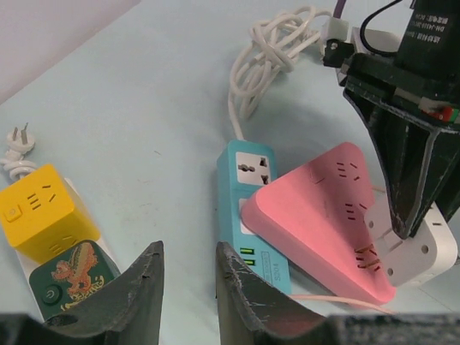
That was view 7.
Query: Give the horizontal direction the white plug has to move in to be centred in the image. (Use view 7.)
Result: right
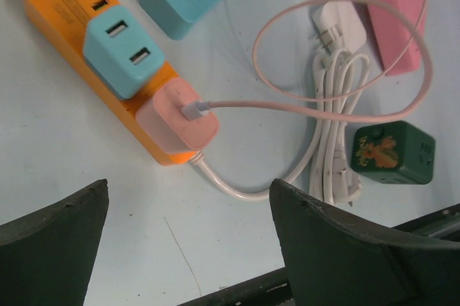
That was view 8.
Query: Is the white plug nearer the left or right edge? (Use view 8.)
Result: right
